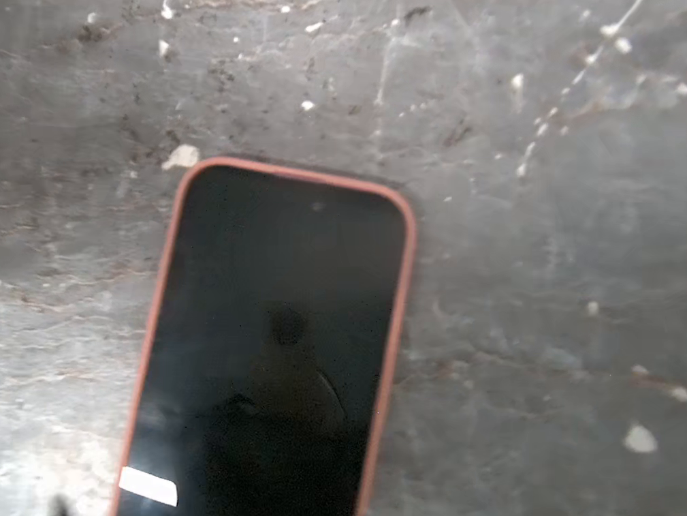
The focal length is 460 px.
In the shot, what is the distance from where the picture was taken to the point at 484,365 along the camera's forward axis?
0.155 metres

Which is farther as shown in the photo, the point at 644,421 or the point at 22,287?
the point at 644,421

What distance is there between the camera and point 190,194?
0.147 metres

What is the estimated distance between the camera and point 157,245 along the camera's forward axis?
0.477 feet

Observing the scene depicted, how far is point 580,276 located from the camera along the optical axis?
0.162m

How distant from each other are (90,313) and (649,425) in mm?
174

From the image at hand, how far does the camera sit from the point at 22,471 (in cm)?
12.9

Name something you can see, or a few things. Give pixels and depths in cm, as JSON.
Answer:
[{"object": "phone", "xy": [260, 369], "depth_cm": 14.3}]

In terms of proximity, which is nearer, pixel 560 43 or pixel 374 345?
pixel 374 345

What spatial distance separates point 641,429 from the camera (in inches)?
6.22

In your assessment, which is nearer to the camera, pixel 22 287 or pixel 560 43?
pixel 22 287

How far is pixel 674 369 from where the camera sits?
6.36 inches

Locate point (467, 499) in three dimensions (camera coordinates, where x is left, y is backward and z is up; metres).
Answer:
(-0.035, -0.148, -0.068)

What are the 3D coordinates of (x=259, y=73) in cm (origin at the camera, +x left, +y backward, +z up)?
(3.0, -15.8, 5.9)

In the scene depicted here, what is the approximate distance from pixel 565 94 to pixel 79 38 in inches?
6.47

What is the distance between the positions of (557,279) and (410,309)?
4.4cm

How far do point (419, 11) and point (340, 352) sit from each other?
10.9 centimetres

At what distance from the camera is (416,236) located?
6.18 inches
